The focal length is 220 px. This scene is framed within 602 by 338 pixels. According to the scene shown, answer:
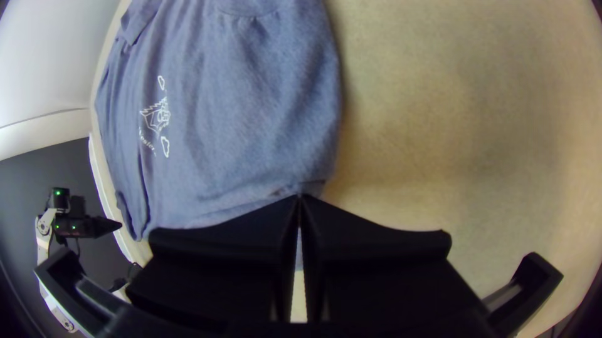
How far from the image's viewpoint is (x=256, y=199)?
131 mm

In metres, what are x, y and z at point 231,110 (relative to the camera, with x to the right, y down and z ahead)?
(-0.044, -0.021, 0.130)

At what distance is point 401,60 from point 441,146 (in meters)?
0.046

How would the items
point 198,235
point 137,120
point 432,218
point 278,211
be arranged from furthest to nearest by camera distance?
point 137,120 → point 432,218 → point 278,211 → point 198,235

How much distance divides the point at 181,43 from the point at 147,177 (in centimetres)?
17.4

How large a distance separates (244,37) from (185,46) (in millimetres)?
65

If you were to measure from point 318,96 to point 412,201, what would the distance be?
7.4 cm

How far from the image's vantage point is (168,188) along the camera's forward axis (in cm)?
19.4

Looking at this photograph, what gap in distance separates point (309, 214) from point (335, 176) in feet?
0.165

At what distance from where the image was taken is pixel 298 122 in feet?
0.358

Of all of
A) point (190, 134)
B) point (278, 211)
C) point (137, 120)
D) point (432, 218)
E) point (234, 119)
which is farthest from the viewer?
point (137, 120)

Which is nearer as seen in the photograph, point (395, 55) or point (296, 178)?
point (395, 55)

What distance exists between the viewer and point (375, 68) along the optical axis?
97 mm

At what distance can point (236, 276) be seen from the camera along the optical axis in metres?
0.036

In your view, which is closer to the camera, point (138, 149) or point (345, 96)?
point (345, 96)

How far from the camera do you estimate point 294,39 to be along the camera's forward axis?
0.100 m

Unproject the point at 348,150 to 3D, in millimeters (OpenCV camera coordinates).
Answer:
(25, 4, 111)

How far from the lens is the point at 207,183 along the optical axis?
0.505 feet

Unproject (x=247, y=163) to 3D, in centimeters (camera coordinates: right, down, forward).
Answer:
(-3.3, 1.3, 13.0)

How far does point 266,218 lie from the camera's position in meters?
0.065

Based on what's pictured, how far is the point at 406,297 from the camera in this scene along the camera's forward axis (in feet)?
0.095

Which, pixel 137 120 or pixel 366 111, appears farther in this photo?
pixel 137 120

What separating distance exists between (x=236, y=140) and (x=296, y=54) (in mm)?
65
